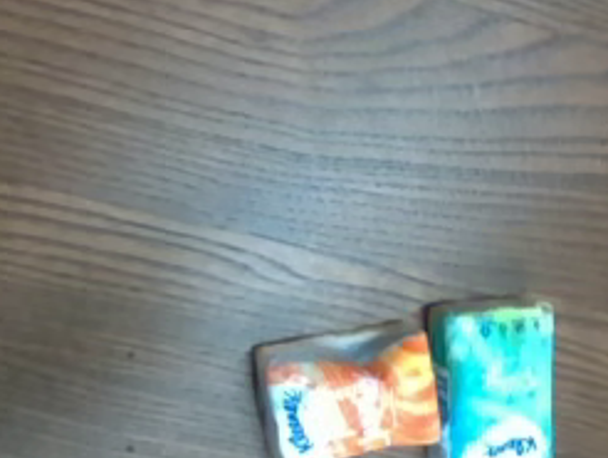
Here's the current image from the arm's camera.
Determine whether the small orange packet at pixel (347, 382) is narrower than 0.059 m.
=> No.
